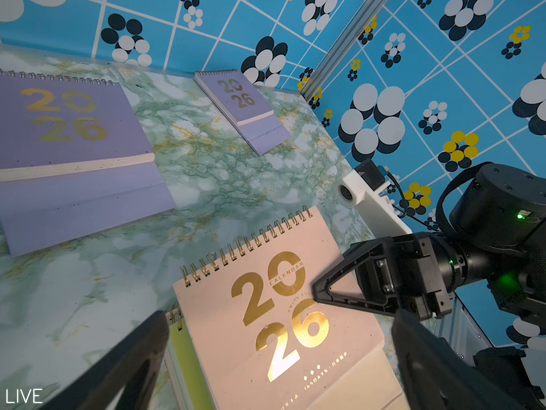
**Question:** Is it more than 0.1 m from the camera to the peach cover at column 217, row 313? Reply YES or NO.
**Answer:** YES

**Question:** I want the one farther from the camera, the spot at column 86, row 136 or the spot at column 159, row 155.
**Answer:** the spot at column 159, row 155

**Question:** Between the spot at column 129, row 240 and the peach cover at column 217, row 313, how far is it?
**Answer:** 0.152 m

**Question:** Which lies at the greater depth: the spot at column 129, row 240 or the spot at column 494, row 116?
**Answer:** the spot at column 494, row 116

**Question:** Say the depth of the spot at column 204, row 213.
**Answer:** 0.346 m

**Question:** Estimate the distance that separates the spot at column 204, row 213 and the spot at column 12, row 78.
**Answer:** 0.266 m

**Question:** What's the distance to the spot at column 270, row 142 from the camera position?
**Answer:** 0.525 m

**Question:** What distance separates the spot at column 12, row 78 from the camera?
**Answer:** 0.266 m

